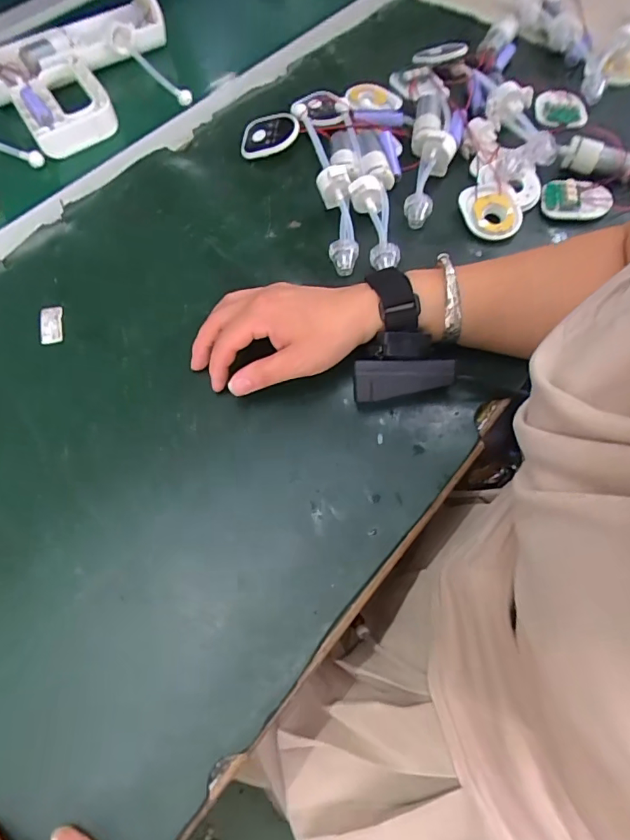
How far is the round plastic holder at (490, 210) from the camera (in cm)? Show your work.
Edges: (460, 213), (522, 213)
Physical size: about 5.6 cm
Apparent size = 522 - 460 = 62 px
Focal length: about 500 px
Distance from the camera = focal length * physical size / apparent size = 500 * 5.6 / 62 = 45.2 cm
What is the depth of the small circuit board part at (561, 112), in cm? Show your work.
Edges: (533, 109), (586, 109)
Physical size: about 5.6 cm
Apparent size = 586 - 533 = 53 px
Distance from the camera = focal length * physical size / apparent size = 500 * 5.6 / 53 = 52.8 cm
